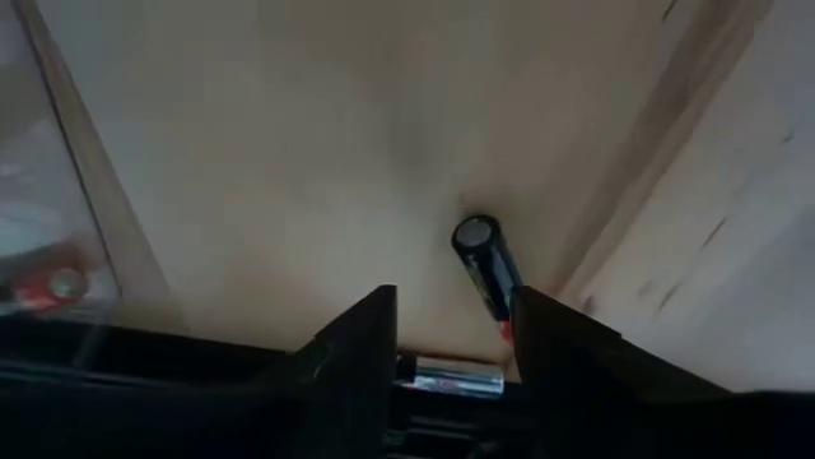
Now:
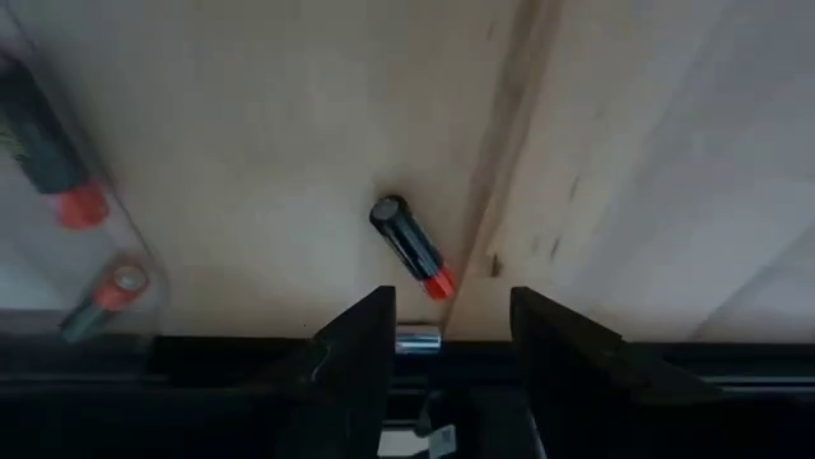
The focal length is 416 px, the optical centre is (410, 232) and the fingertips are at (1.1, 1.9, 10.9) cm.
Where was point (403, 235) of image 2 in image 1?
[491, 269]
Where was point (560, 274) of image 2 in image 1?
[665, 325]
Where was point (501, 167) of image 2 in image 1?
[630, 192]
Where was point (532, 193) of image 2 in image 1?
[659, 228]
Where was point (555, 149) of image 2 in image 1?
[708, 178]
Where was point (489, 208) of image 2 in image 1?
[599, 242]
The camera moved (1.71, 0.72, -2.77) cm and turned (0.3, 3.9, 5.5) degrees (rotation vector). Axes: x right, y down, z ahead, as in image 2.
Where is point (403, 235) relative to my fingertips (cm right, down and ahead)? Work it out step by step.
Match in image 1: (491, 269)
Lens distortion: small
Without the rotation = (491, 269) rotated by (-0.3, -3.9, -5.5) degrees = (465, 264)
Disparity in x = 465 - 403 = 62 px
Pixels from centre = 465 - 410 = 55 px
Depth = (focal length * move right - pixels from centre * move ahead) / disparity = (416 * 1.71 - 55 * (-2.77)) / 62 = (711.36 - (-152.35)) / 62 = 863.71 / 62 = 13.9 cm
Right of the camera = (x - centre x) * depth / focal length = (403 - 410) * 13.9 / 416 = -0.2 cm
Down from the camera = (y - centre y) * depth / focal length = (235 - 232) * 13.9 / 416 = 0.1 cm
From the fingertips = (right, down, depth) - fingertips = (-0.2, 0.1, 13.9) - (1.1, 1.9, 10.9) = (-1.3, -1.8, 3.0) cm
Between the fingers? no
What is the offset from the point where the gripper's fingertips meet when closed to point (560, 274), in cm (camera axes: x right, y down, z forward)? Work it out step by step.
Match in image 1: (665, 325)
Lens distortion: small
Without the rotation = (665, 325) rotated by (-0.3, -3.9, -5.5) degrees = (635, 301)
Disparity in x = 635 - 560 = 75 px
Pixels from centre = 635 - 410 = 225 px
Depth = (focal length * move right - pixels from centre * move ahead) / disparity = (416 * 1.71 - 225 * (-2.77)) / 75 = (711.36 - (-623.25)) / 75 = 1334.61 / 75 = 17.8 cm
Right of the camera = (x - centre x) * depth / focal length = (560 - 410) * 17.8 / 416 = 6.4 cm
Down from the camera = (y - centre y) * depth / focal length = (274 - 232) * 17.8 / 416 = 1.8 cm
From the fingertips = (right, down, depth) - fingertips = (6.4, 1.8, 17.8) - (1.1, 1.9, 10.9) = (5.3, -0.1, 6.9) cm
Between the fingers? no
